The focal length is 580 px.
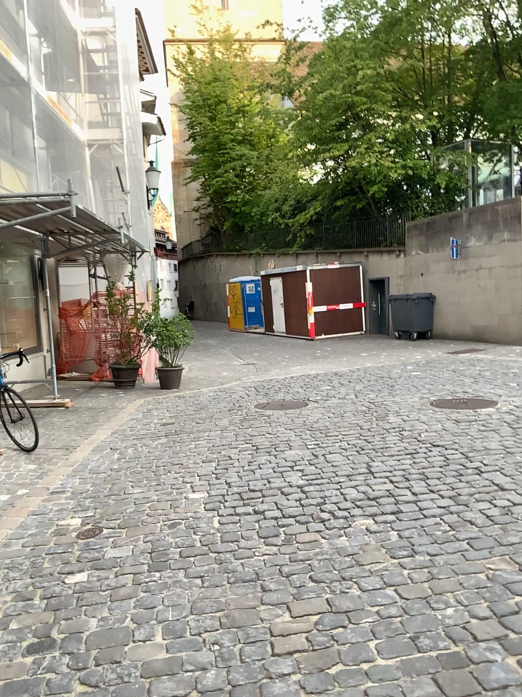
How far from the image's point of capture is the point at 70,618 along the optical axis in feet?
9.00

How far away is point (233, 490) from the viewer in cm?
434

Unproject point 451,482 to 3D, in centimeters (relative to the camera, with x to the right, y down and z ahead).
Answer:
(137, 98, 421)

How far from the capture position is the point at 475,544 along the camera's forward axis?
10.5 ft

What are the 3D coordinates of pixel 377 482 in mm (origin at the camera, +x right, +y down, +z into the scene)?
(863, 1008, 4328)

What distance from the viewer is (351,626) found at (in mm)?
2529

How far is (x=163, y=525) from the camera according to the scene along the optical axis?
3744 mm

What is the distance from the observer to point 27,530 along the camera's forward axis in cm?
379

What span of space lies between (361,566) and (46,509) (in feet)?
7.66

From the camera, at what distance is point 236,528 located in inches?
143

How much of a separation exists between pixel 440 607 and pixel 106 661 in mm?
1473

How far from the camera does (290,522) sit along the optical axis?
12.1 ft

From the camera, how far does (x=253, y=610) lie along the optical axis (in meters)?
2.71

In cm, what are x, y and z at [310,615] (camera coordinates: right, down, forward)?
(22, 122, 263)
